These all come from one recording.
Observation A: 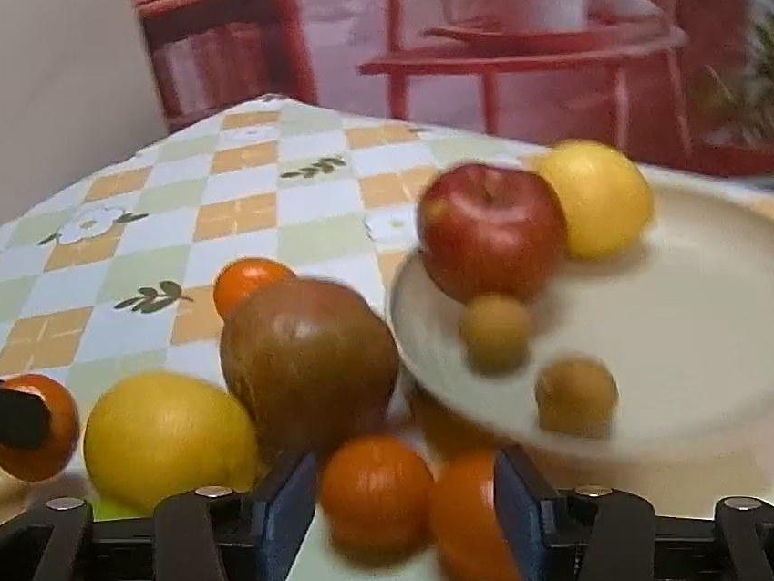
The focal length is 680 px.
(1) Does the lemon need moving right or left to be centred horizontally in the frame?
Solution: left
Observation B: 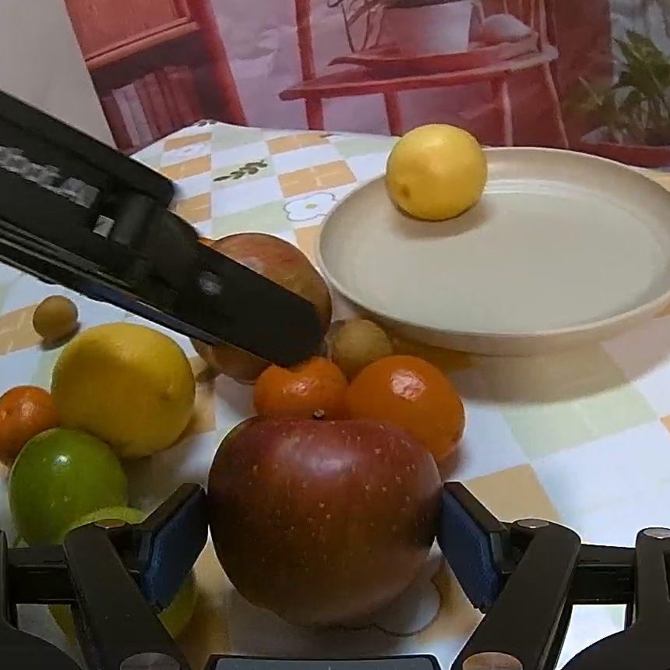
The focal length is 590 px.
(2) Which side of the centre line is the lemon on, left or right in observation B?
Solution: right
